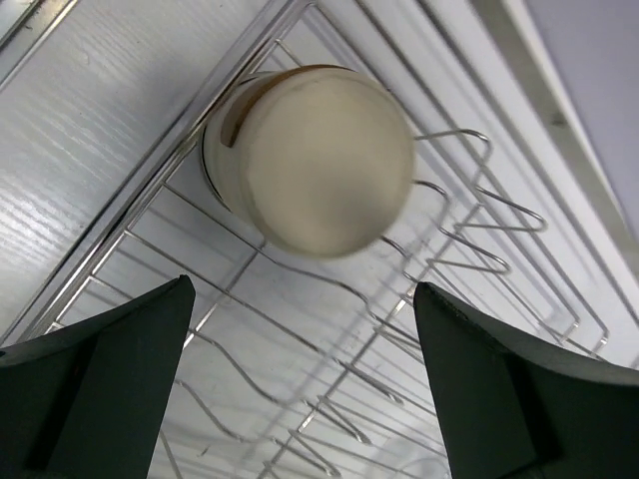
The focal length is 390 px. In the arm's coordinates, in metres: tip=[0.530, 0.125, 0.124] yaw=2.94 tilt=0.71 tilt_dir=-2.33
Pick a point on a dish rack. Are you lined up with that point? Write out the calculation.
Dish rack: at (303, 381)
Spot straight below the gripper: (240, 226)
Gap right in the picture ≈ 0.044 m
Gap up in the picture ≈ -0.129 m
Picture right, in the arm's axes = (cos(yaw), sin(yaw)) = (cos(2.94), sin(2.94)) = (-0.980, 0.200)
Picture up, in the arm's axes = (-sin(yaw), cos(yaw)) = (-0.200, -0.980)
Move = gap right · picture right + gap up · picture up = 0.044 · (-0.980, 0.200) + (-0.129) · (-0.200, -0.980) = (-0.017, 0.135) m
New position = tip + move = (0.530, 0.125) + (-0.017, 0.135) = (0.513, 0.260) m
Distance to move = √((-0.017)² + 0.135²) = 0.136 m
Lined up (within 0.02 m)? 0.136 ≥ 0.02, so no
